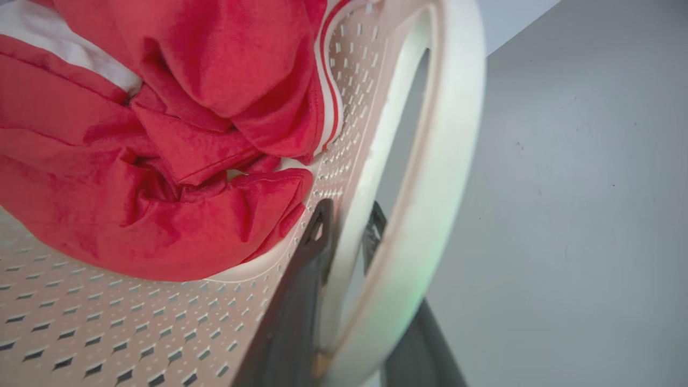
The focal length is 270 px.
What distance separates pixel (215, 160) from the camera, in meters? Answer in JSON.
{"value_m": 0.199}
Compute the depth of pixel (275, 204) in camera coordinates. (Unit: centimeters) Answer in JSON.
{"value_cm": 21.3}
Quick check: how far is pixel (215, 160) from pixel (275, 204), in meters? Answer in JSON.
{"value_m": 0.056}
